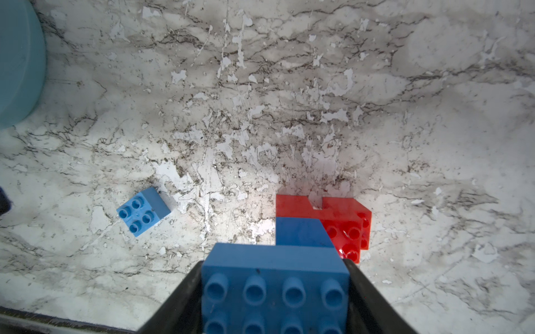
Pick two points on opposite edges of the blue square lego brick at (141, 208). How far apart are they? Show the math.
Actual size ≈ 3.0 cm
Opposite edges: (133, 197), (153, 225)
Size in the image = sqrt((153 - 133)^2 + (225 - 197)^2) = 34 px
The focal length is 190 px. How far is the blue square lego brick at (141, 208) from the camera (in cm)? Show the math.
Distance = focal length * actual size / size in the image = 190 * 3.0 / 34 = 16.8 cm
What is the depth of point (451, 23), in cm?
16.6
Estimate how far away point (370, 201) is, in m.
0.188
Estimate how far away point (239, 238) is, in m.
0.200
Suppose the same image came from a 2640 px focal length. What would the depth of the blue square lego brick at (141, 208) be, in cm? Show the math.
Distance = focal length * actual size / size in the image = 2640 * 3.0 / 34 = 232.9 cm
